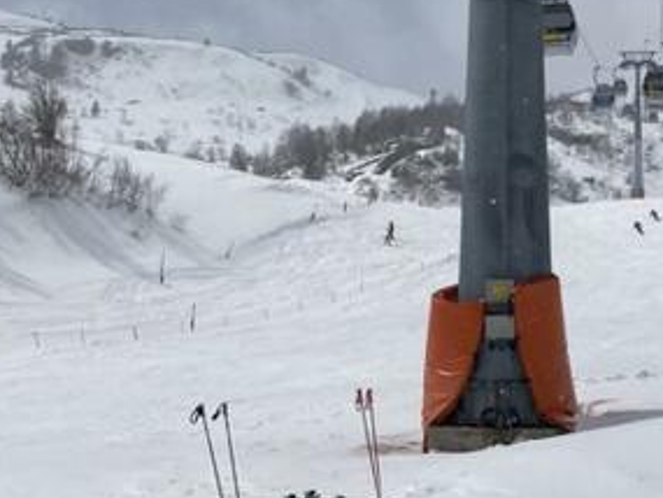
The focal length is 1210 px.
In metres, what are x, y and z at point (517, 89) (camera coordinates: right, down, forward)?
(2.00, -1.69, 12.92)

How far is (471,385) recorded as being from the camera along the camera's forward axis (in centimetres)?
1272

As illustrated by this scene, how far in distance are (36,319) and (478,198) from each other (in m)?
28.6

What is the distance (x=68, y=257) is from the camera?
58169mm

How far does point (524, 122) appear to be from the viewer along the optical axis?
42.6ft

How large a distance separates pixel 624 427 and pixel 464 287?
97.8 inches

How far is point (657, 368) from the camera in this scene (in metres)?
18.1

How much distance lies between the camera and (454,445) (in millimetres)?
12654

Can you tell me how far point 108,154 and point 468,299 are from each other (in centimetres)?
6545

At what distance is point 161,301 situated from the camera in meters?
44.1

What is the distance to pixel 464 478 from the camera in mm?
10162

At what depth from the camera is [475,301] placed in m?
12.9

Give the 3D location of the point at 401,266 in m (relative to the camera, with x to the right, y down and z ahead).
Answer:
(2.60, 0.66, 44.41)

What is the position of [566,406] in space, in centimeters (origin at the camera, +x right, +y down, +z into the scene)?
(249, 166, 1267)

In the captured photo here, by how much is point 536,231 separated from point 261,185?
2376 inches

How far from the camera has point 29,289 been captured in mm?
52255
